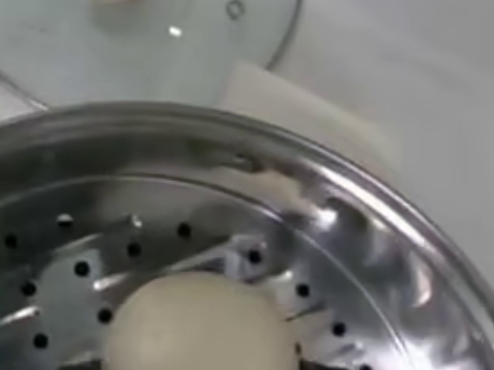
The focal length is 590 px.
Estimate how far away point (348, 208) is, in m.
0.222
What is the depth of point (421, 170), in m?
0.456
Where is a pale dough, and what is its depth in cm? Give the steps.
Location: (197, 351)
Opposite edges: (102, 351), (298, 351)
Size in the image = 298 - 102 = 196 px
Actual size: about 7.6 cm
Distance from the camera = focal length * actual size / size in the image = 590 * 7.6 / 196 = 22.9 cm
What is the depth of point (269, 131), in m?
0.208
